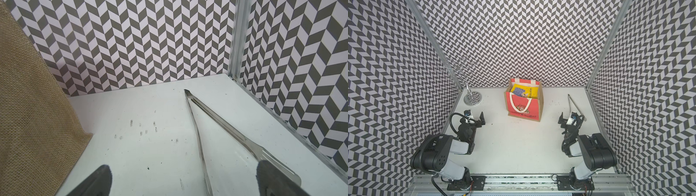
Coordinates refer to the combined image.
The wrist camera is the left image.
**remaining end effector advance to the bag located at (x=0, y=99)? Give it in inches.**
3.1 inches

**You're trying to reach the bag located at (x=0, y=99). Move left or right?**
left

